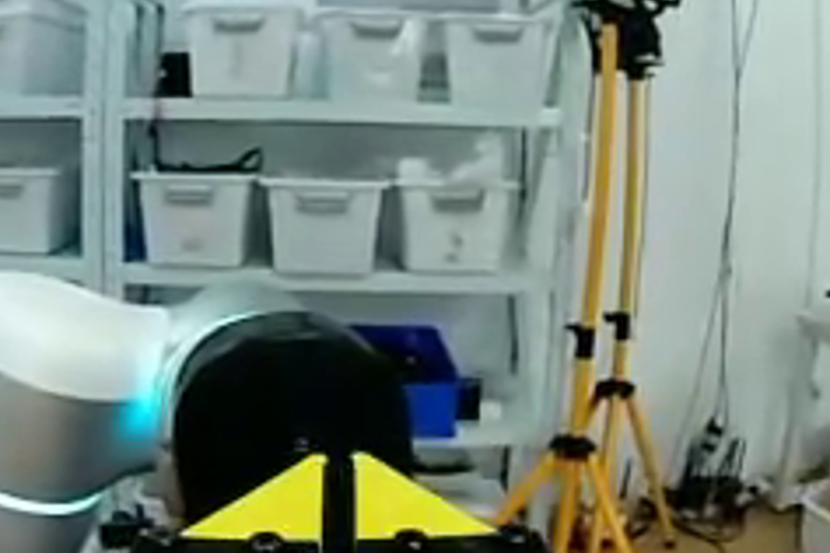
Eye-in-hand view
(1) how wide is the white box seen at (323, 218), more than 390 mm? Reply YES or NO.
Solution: NO
